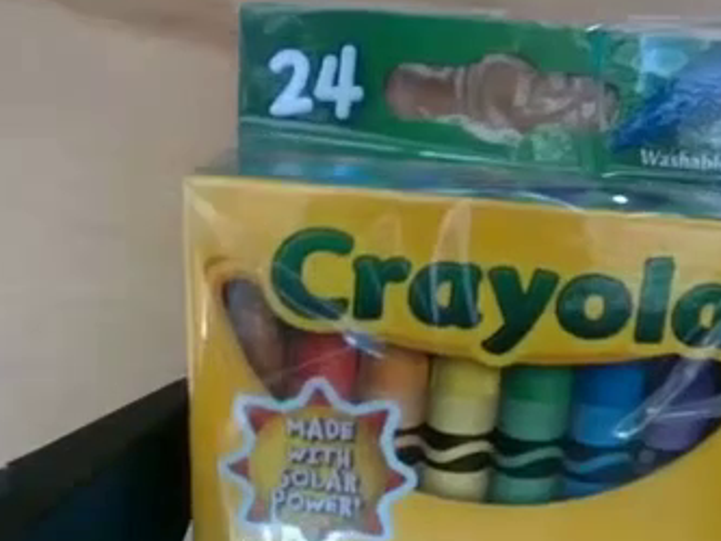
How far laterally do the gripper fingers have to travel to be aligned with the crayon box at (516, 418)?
The arm's lateral step to align the jaws with the crayon box at (516, 418) is 0.002 m right.
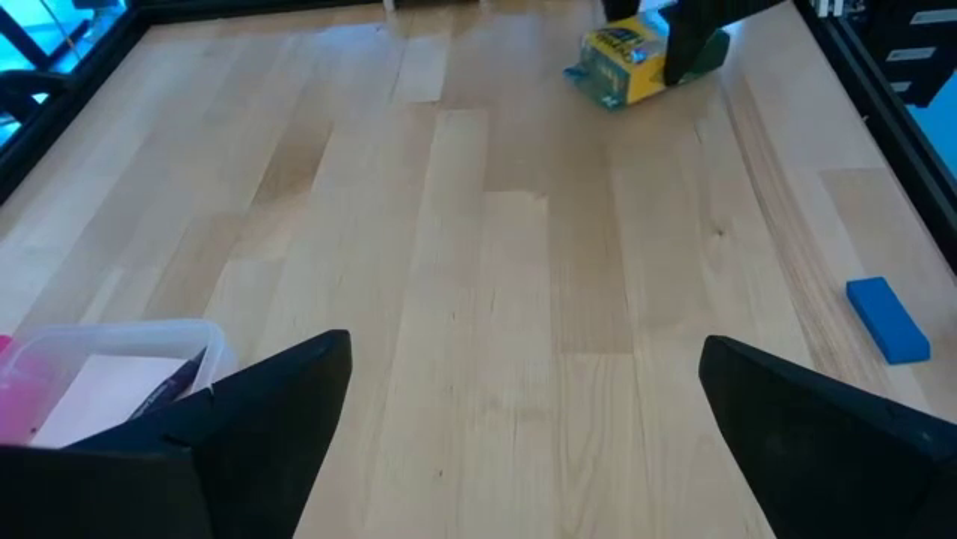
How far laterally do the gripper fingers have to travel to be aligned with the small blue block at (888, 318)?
The arm's lateral step to align the jaws with the small blue block at (888, 318) is 0.215 m right.
